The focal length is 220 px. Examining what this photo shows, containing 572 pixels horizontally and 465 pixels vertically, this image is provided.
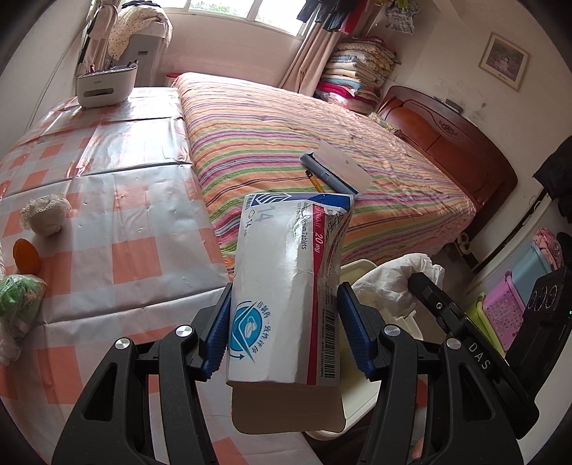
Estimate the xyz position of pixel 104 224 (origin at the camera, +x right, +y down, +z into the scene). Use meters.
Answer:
(-0.228, -0.014, 0.205)

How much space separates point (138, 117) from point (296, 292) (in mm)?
596

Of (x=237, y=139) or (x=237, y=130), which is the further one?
(x=237, y=130)

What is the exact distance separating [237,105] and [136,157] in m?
0.48

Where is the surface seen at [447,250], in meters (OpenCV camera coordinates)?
(1.400, 0.132, 1.546)

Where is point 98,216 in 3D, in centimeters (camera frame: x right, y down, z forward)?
(-24.4, -2.4, 20.7)

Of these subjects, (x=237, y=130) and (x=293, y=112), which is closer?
(x=237, y=130)

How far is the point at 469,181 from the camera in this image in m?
1.39

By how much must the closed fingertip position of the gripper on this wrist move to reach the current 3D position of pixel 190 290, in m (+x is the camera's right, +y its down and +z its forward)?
(-0.096, 0.020, 0.071)

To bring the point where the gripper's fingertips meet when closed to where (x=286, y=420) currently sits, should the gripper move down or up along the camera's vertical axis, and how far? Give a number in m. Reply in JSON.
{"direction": "down", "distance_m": 0.057}

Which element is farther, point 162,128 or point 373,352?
point 162,128

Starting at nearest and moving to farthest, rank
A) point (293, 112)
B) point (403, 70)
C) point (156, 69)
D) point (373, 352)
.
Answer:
point (373, 352)
point (293, 112)
point (156, 69)
point (403, 70)

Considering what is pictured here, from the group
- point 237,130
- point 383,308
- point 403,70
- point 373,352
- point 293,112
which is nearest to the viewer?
point 373,352

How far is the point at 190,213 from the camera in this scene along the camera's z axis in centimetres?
27.2

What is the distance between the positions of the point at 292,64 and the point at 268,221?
2.88 metres

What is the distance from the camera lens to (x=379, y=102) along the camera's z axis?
7.087 feet

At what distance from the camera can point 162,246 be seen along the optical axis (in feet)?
0.73

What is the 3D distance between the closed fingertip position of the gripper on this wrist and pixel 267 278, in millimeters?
39

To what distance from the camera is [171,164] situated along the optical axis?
32.8 cm

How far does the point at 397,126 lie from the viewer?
1.88 m

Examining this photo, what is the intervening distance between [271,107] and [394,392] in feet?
2.95

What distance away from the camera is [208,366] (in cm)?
6.5

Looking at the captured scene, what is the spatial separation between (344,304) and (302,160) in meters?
0.40

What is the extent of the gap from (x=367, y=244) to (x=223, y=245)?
29.6cm

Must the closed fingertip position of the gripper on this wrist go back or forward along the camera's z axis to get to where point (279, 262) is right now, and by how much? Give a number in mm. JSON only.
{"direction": "back", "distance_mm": 32}

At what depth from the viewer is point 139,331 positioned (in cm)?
15.2

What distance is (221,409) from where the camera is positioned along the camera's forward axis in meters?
0.13
